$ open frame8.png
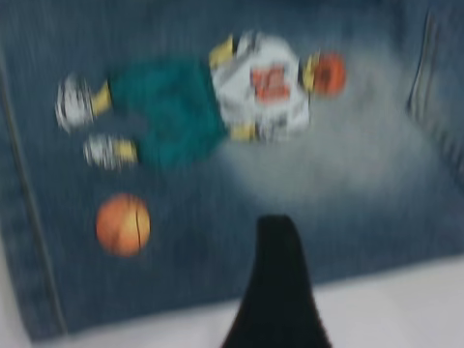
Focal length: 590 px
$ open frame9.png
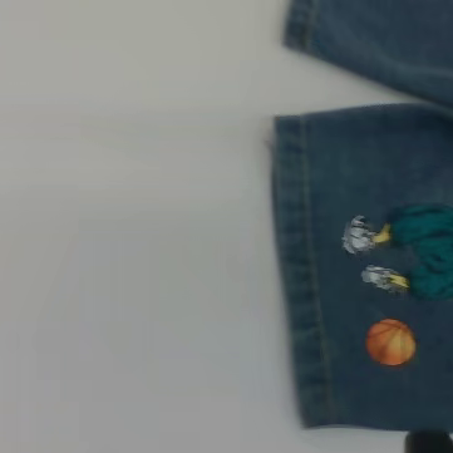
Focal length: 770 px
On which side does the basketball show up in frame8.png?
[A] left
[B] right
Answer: A
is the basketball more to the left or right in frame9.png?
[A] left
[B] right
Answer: B
